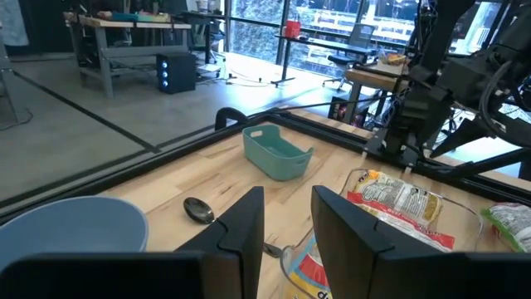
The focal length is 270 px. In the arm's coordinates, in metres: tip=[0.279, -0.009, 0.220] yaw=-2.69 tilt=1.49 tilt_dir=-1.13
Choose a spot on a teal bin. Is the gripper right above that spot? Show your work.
Teal bin: at (277, 157)
Spot straight below the gripper: below the picture
Error right in the picture: about 0.032 m
Error up in the picture: about 0.368 m
Picture right, in the arm's axes = (cos(yaw), sin(yaw)) = (cos(-2.69), sin(-2.69)) = (-0.900, -0.436)
Picture up, in the arm's axes = (-sin(yaw), cos(yaw)) = (0.436, -0.900)
Move = error right * picture right + error up * picture up = 0.032 * (-0.900, -0.436) + 0.368 * (0.436, -0.900) = (0.132, -0.345) m
Target = tip + move = (0.279, -0.009) + (0.132, -0.345) = (0.411, -0.354) m
Length of the move = sqrt(0.132^2 + (-0.345)^2) = 0.369 m
Lined up (within 0.02 m)? 0.369 >= 0.02, so no
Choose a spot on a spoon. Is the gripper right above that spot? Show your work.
Spoon: at (197, 210)
Spot straight below the gripper: below the picture
Error right in the picture: about -0.087 m
Error up in the picture: about 0.245 m
Picture right, in the arm's axes = (cos(yaw), sin(yaw)) = (cos(-2.69), sin(-2.69)) = (-0.900, -0.436)
Picture up, in the arm's axes = (-sin(yaw), cos(yaw)) = (0.436, -0.900)
Move = error right * picture right + error up * picture up = -0.087 * (-0.900, -0.436) + 0.245 * (0.436, -0.900) = (0.185, -0.183) m
Target = tip + move = (0.279, -0.009) + (0.185, -0.183) = (0.464, -0.192) m
Length of the move = sqrt(0.185^2 + (-0.183)^2) = 0.260 m
Lined up (within 0.02 m)? 0.260 >= 0.02, so no
